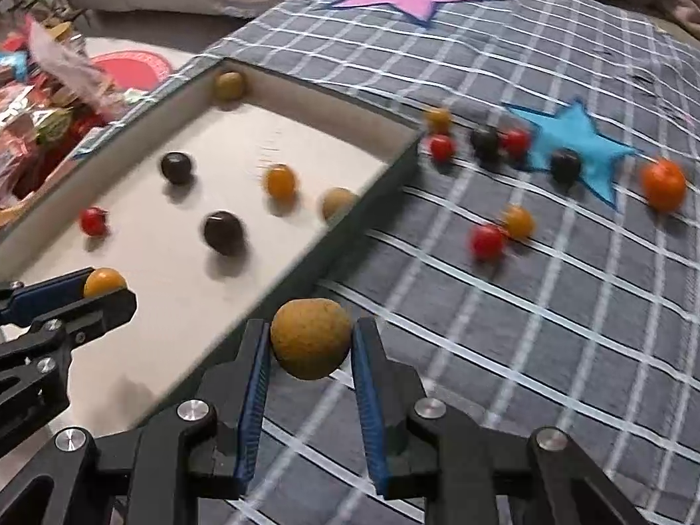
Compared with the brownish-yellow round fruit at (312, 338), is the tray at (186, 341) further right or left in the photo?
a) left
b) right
a

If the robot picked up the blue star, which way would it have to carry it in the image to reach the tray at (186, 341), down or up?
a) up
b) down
b

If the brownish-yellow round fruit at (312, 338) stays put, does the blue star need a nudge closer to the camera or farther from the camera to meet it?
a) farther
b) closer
b

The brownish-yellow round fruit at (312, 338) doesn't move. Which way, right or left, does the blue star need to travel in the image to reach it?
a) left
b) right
a

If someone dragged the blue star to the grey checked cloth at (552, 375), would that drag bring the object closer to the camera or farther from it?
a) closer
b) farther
a

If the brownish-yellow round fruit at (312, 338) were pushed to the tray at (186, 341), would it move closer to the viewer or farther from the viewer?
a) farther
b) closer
a

